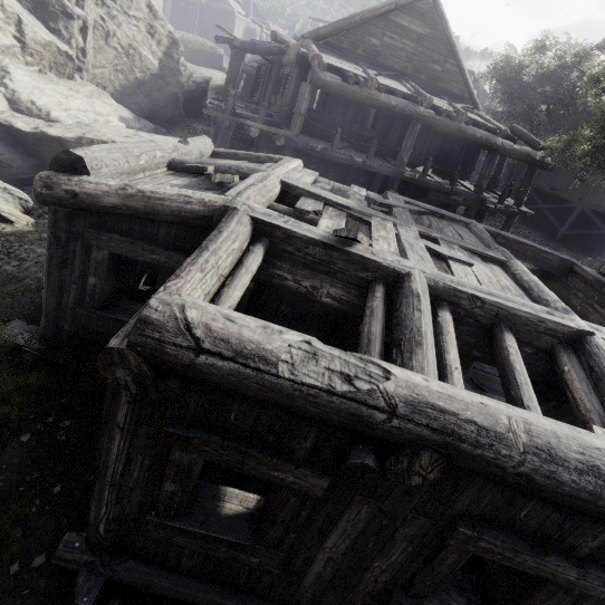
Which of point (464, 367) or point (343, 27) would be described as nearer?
point (464, 367)

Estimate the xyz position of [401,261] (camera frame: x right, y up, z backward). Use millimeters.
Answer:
(1197, 498, -4345)

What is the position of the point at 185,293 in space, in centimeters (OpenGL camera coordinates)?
(-98, 8, -300)

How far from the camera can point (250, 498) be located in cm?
359

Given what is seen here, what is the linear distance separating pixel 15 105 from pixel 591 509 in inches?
540

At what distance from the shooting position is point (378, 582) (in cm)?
331

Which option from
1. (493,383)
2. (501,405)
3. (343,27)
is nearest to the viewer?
(501,405)

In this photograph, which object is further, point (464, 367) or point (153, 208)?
point (464, 367)

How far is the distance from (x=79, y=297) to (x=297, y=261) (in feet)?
10.8

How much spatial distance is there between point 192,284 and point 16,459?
11.4ft

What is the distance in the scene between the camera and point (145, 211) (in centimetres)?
437

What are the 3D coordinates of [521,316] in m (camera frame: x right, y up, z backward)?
(2.61, -0.16, -4.27)

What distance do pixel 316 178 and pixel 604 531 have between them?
23.5ft

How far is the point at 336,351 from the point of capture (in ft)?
8.79

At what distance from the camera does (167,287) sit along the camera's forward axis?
2991 millimetres

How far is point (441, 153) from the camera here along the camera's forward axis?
19310mm

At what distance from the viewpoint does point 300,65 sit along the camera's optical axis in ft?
45.3

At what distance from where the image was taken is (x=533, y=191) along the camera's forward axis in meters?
28.5

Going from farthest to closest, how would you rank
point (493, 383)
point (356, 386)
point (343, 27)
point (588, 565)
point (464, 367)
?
point (343, 27) > point (493, 383) > point (464, 367) > point (588, 565) > point (356, 386)

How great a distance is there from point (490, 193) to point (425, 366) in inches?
709

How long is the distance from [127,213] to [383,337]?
3439 mm

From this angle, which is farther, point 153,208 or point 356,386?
point 153,208

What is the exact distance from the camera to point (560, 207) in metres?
26.8
